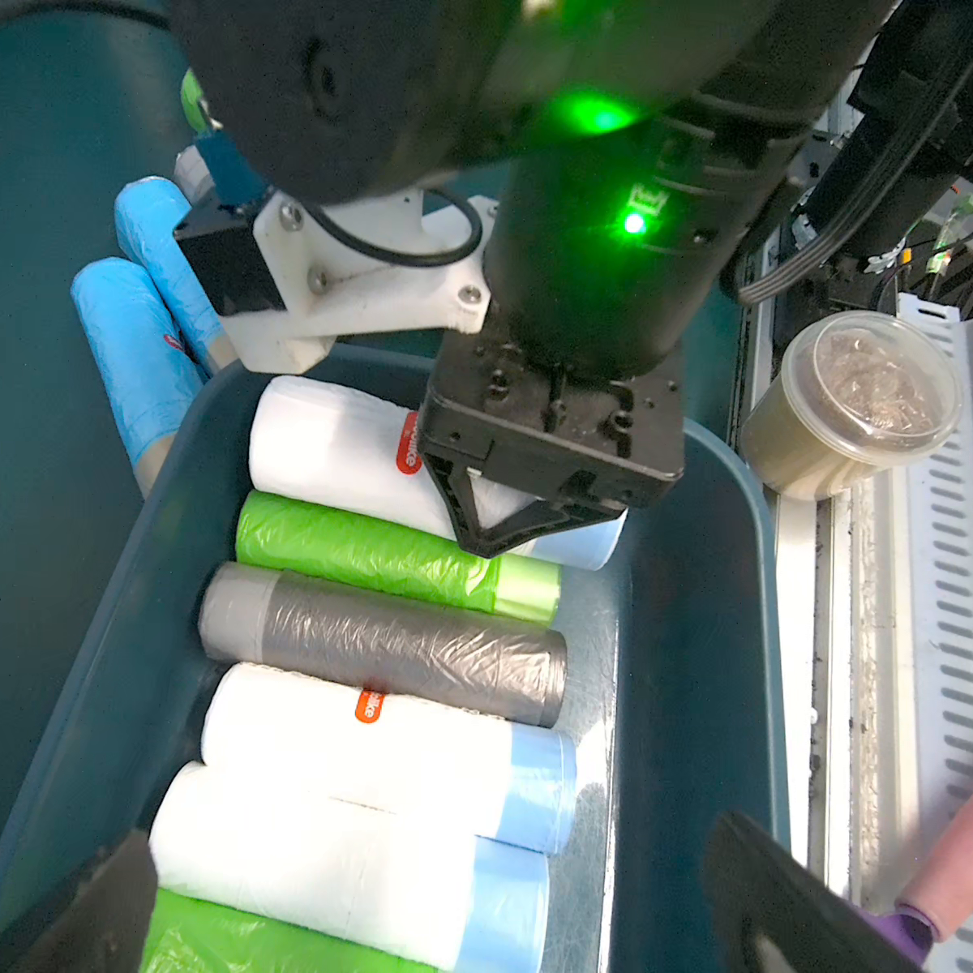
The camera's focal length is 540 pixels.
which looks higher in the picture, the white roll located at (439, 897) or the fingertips In the picture, the fingertips appear higher than the white roll located at (439, 897).
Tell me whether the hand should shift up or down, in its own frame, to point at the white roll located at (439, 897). Go down.
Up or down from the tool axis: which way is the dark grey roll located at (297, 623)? Move the gripper down.
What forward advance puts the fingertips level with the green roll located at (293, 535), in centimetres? 15.5 centimetres more.
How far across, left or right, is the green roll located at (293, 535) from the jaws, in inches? Close to 2.2 inches left.
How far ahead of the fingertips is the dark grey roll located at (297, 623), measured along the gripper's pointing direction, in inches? Roughly 4.9 inches ahead of the tips.
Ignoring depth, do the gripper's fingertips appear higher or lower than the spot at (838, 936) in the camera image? The gripper's fingertips are higher in the camera image.
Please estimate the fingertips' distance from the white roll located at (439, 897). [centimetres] Approximately 12.3 centimetres.
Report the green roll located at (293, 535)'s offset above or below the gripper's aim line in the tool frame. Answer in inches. Go 1.2 inches down.
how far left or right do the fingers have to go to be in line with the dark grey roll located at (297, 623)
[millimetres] Should be 51 millimetres left.
